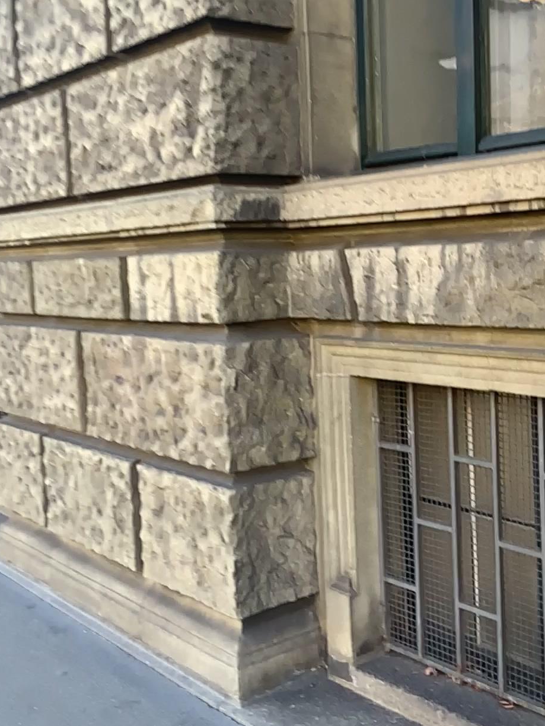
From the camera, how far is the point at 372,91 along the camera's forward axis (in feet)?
12.2

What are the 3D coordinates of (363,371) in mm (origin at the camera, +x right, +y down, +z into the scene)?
(298, 28, 3088)

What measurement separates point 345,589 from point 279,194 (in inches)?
56.6

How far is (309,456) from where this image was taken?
11.1ft

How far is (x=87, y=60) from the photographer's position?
3.71 metres

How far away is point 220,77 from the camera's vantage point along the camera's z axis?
125 inches

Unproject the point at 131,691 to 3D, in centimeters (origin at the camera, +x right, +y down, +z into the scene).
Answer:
(-51, 118, 348)

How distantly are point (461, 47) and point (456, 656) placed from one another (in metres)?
1.99

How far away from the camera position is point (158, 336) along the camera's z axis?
3.53 metres

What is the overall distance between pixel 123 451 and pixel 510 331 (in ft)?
5.82

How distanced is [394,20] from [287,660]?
8.20 ft

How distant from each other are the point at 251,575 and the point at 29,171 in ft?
7.02

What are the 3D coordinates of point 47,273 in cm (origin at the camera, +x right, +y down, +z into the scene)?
(-102, -40, 429)

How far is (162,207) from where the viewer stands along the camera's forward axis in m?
3.42

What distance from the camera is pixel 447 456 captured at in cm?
309

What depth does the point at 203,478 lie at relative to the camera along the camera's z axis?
338 centimetres

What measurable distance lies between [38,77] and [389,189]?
6.55 ft

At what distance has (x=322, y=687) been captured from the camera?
3.33 meters
